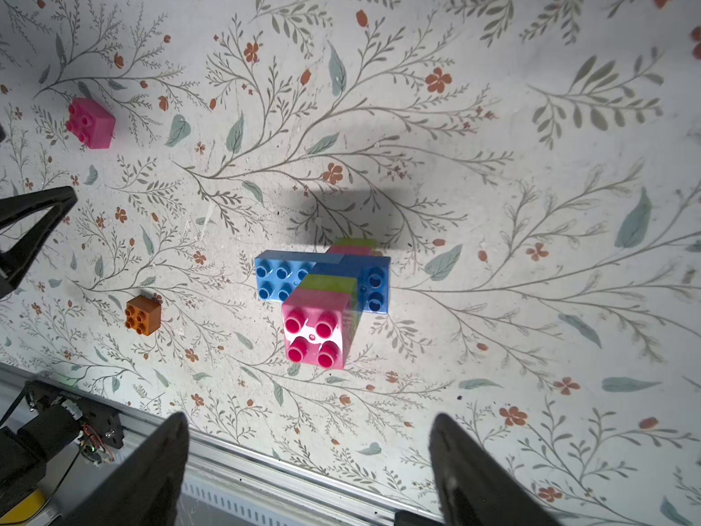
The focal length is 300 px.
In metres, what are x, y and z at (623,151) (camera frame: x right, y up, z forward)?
(0.160, 0.062, 0.201)

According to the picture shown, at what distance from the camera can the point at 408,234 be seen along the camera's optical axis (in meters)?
0.243

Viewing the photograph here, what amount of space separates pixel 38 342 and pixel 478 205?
0.627 metres

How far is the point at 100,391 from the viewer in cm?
41.6

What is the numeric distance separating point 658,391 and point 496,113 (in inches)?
8.40

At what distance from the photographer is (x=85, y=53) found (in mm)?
250

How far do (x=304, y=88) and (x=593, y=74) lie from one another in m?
0.178

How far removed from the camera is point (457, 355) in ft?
0.879

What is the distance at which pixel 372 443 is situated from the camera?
321 mm

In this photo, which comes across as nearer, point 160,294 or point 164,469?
point 164,469

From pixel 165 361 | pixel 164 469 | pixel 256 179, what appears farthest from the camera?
pixel 165 361

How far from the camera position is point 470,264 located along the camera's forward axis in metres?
0.241

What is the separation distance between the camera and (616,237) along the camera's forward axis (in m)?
0.217

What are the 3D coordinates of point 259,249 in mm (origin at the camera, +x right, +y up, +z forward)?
(-87, 13, 277)

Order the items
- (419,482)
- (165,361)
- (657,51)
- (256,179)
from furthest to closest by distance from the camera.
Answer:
(165,361) > (419,482) > (256,179) > (657,51)

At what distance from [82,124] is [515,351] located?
416 mm

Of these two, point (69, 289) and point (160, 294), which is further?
point (69, 289)

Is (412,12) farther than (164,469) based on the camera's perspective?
Yes

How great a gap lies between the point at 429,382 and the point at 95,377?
46.7cm

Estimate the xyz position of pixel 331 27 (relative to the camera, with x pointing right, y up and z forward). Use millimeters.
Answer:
(-14, 153, 207)

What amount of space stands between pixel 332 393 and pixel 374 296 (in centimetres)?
15.7

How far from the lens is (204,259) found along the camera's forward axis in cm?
29.5

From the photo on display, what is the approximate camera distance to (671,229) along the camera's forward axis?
0.210 metres
